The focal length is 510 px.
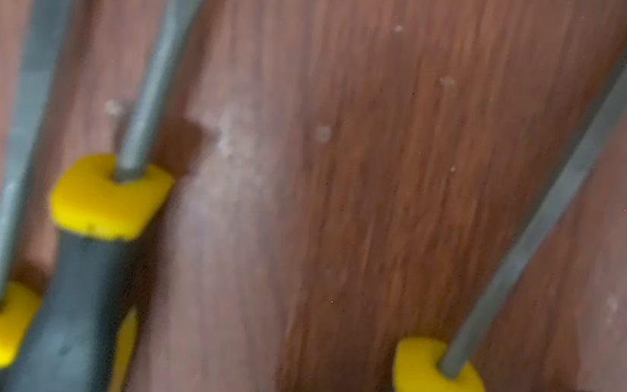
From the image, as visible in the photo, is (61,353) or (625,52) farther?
(61,353)

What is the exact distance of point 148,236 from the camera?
0.09 m

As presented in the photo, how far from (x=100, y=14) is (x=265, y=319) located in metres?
0.05

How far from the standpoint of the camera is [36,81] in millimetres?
86

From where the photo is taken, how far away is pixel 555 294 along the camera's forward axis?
0.09 meters

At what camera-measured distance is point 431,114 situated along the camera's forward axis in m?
0.08

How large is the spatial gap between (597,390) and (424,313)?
1.48 inches

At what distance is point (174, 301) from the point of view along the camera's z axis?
0.329 ft

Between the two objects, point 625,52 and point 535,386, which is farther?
point 535,386

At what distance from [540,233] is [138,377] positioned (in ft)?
0.25

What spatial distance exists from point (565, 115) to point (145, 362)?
0.278 feet

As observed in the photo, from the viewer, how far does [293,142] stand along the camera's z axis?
84 mm

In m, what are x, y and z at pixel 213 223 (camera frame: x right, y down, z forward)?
(-0.015, 0.004, 0.093)

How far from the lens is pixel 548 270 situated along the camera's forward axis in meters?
0.09

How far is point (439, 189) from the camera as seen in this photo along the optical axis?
82 mm

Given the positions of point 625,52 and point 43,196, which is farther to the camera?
point 43,196

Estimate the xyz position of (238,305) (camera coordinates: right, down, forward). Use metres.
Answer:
(-0.012, 0.017, 0.098)

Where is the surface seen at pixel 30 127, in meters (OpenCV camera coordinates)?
(-0.041, -0.010, 0.089)

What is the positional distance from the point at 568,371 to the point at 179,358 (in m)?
0.07

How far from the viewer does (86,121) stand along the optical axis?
8.9 cm
